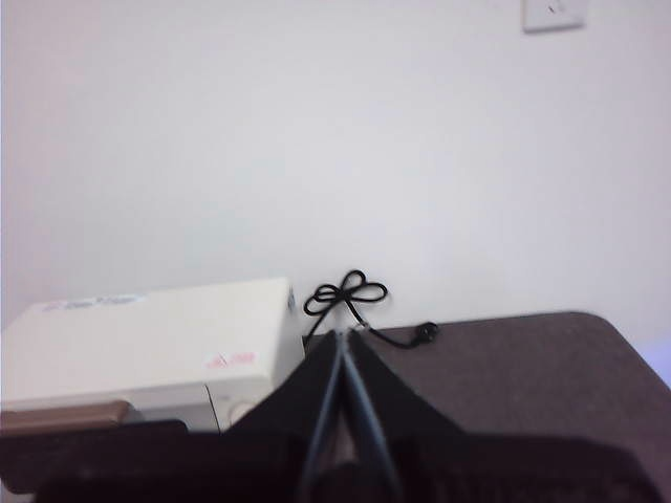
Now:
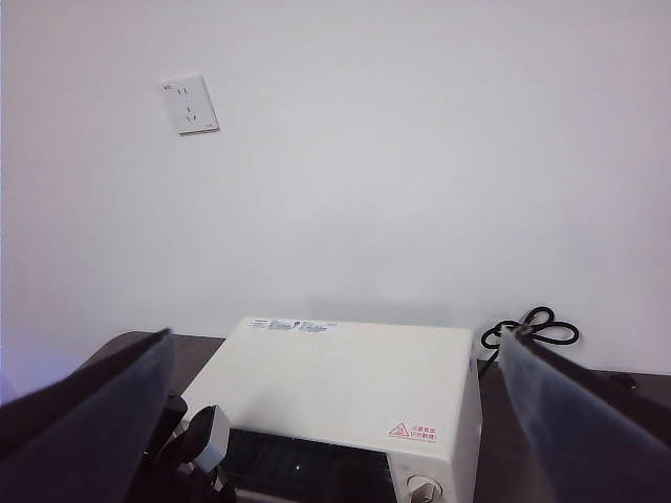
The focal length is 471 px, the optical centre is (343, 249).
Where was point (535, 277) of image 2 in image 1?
[344, 240]
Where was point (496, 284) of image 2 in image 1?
[312, 251]
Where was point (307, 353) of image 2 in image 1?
[112, 322]
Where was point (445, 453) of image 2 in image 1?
[264, 369]
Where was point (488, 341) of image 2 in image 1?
[310, 308]
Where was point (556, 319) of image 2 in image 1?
[367, 280]
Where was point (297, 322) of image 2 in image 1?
[99, 298]
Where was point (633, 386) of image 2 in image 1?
[435, 329]
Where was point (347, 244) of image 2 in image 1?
[159, 225]
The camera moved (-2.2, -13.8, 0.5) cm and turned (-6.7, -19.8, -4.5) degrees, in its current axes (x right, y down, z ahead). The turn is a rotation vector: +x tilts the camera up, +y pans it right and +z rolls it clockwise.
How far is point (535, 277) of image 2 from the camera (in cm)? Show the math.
In image 1: (344, 240)
Lens distortion: small
Corrected for the turn = (344, 240) rotated by (6.7, 19.8, 4.5) degrees = (518, 189)
Shift in y = 189 - 277 = -88 px
Pixels from centre = 189 - 249 = -60 px
Depth = (focal length × move down - pixels from centre × move ahead) / shift = (471 × (-13.8) - (-60) × 0.5) / (-88) = (-6499.8 - (-30)) / (-88) = -6469.8 / (-88) = 73.5 cm
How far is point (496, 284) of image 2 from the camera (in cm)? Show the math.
In image 1: (312, 251)
Lens distortion: small
Corrected for the turn = (312, 251) rotated by (6.7, 19.8, 4.5) degrees = (481, 198)
Shift in y = 198 - 284 = -86 px
Pixels from centre = 198 - 249 = -51 px
Depth = (focal length × move down - pixels from centre × move ahead) / shift = (471 × (-13.8) - (-51) × 0.5) / (-86) = (-6499.8 - (-25.5)) / (-86) = -6474.3 / (-86) = 75.3 cm
